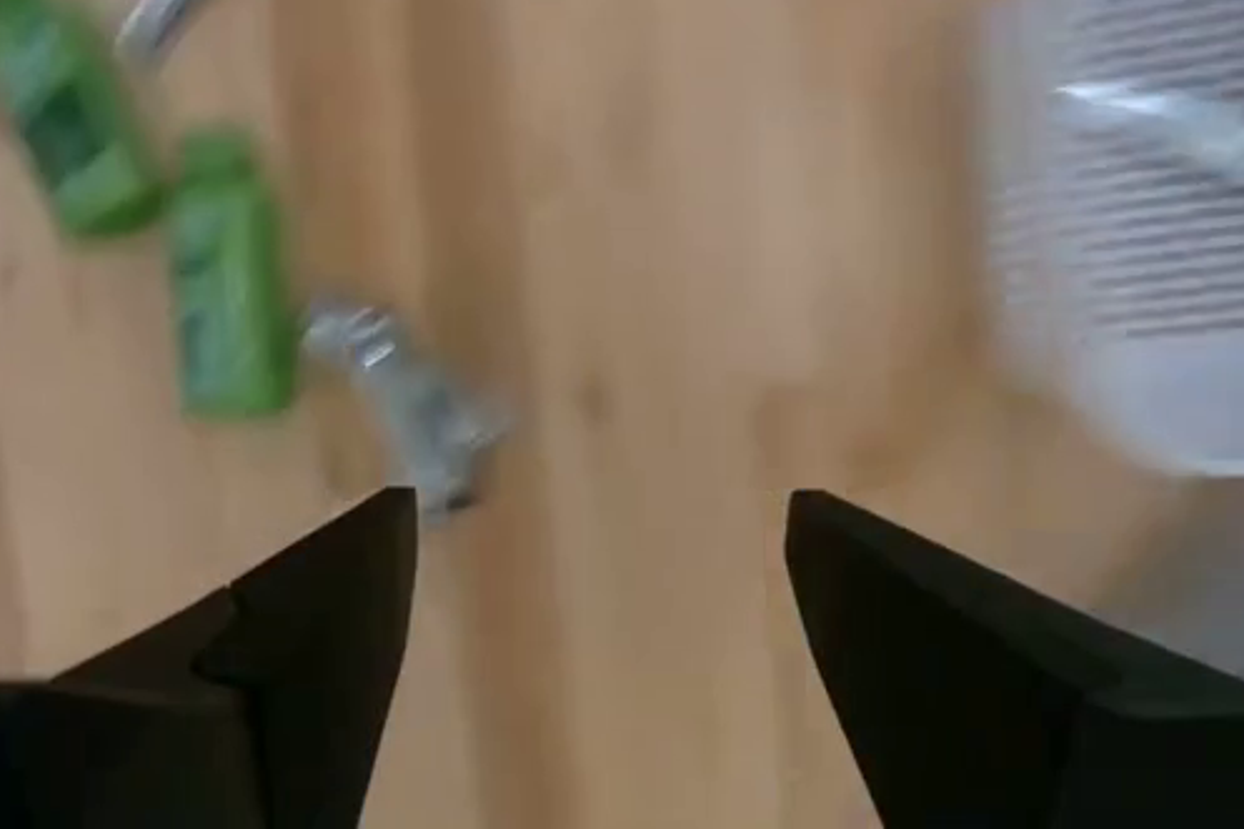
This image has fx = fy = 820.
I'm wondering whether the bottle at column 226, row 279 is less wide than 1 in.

no

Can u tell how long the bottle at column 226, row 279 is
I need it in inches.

4.0 in

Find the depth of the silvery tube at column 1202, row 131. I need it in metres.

0.240 m

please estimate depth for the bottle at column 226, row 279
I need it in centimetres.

27.4 cm

